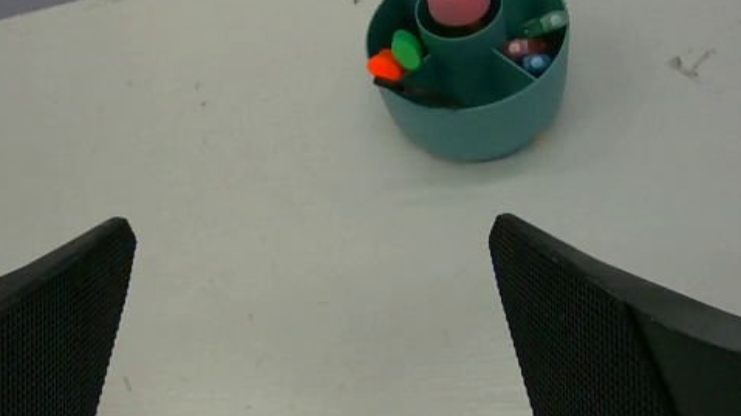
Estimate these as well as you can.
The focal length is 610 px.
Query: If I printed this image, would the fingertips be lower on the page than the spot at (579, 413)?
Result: no
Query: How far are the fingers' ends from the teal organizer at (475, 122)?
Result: approx. 30.1 cm
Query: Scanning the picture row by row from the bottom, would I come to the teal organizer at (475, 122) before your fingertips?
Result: no
